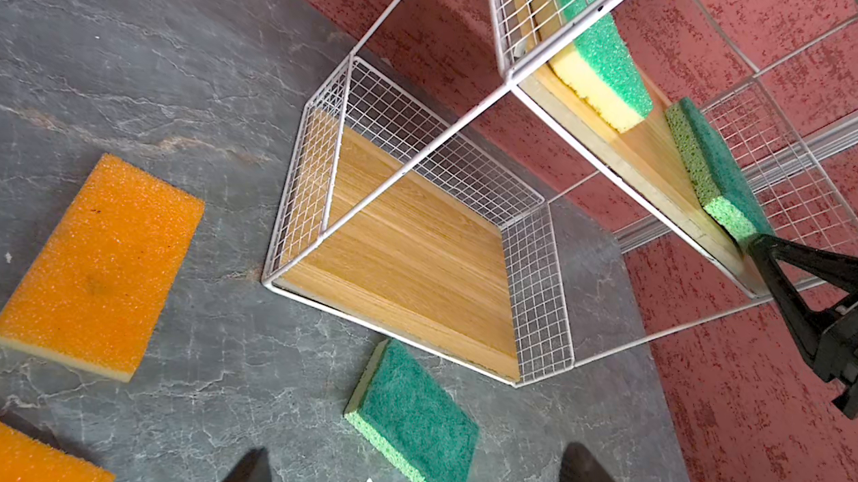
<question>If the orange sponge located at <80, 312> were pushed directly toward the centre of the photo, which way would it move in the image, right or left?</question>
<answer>right</answer>
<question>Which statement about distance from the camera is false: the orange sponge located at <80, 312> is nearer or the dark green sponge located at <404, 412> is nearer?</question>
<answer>the dark green sponge is nearer</answer>
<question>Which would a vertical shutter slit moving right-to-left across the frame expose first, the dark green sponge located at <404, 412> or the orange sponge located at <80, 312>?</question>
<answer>the dark green sponge</answer>
